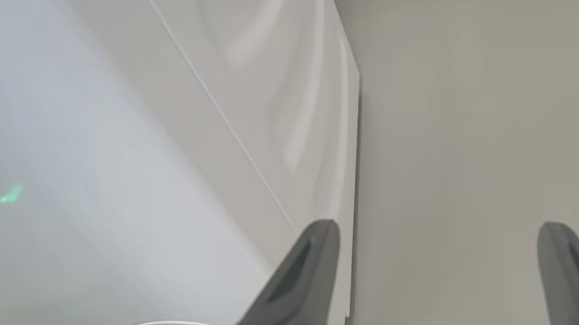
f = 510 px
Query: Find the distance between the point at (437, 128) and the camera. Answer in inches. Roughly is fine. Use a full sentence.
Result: The point at (437, 128) lies at roughly 24 in from the camera.
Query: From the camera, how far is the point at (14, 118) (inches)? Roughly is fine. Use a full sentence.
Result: The distance between the lens and the point at (14, 118) is 10 in.
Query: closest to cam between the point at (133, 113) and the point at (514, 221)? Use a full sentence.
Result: In the depth comparison of the point at (133, 113) and the point at (514, 221), the closer one is the point at (133, 113).
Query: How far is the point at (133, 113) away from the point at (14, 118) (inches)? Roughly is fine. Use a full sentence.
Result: As the crow flies, the point at (133, 113) to the point at (14, 118) is 2 in.
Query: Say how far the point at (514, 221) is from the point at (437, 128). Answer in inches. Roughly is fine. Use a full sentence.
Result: The point at (514, 221) and the point at (437, 128) sit about 7 in from each other.
